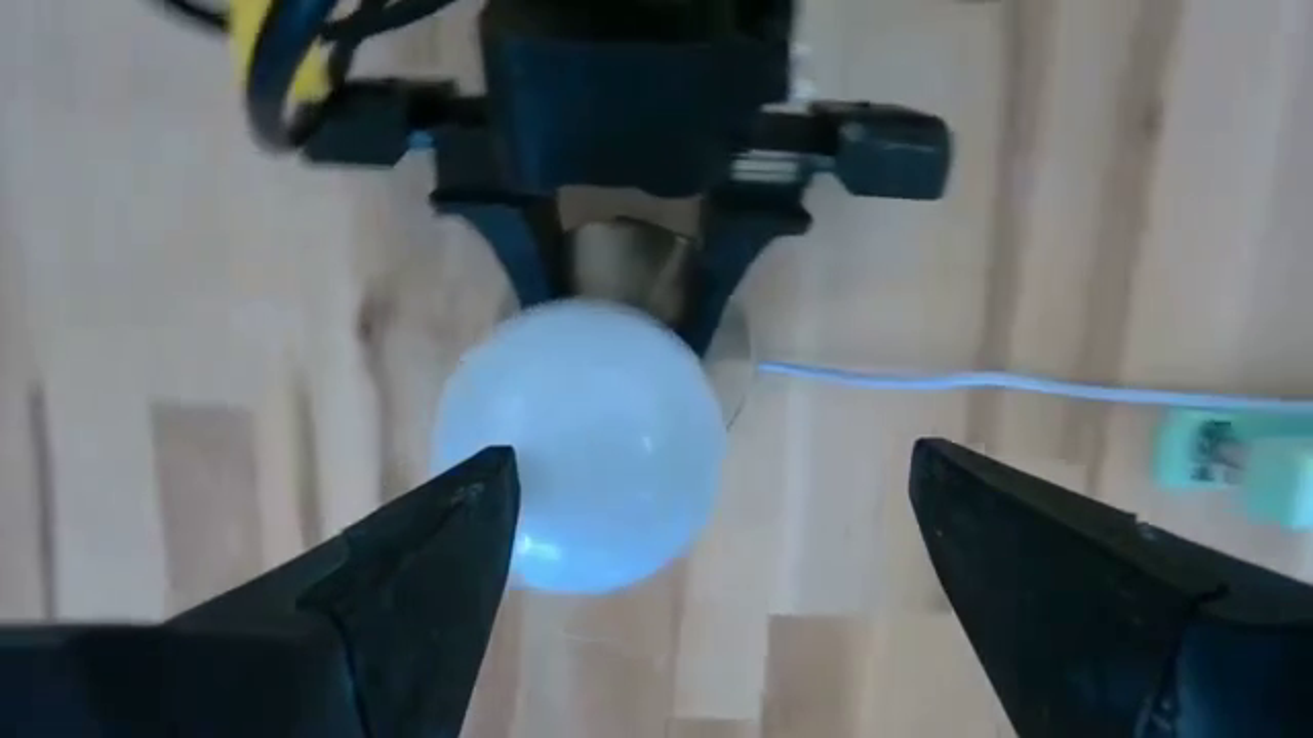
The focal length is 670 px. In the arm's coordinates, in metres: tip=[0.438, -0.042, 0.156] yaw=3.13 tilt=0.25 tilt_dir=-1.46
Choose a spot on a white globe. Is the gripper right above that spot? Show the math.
White globe: at (581, 388)
Where the gripper would land: (709, 441)
Error right in the image ≈ -0.025 m
Error up in the image ≈ 0.013 m
Image right, in the arm's axes = (cos(yaw), sin(yaw)) = (cos(3.13), sin(3.13)) = (-1.000, 0.012)
Image up, in the arm's axes = (-sin(yaw), cos(yaw)) = (-0.012, -1.000)
Move = error right × image right + error up × image up = -0.025 × (-1.000, 0.012) + 0.013 × (-0.012, -1.000) = (0.025, -0.013) m
New position = tip + move = (0.438, -0.042) + (0.025, -0.013) = (0.463, -0.055) m
Distance to move = √(0.025² + (-0.013)²) = 0.028 m
Lined up (within 0.02 m)? 0.028 ≥ 0.02, so no
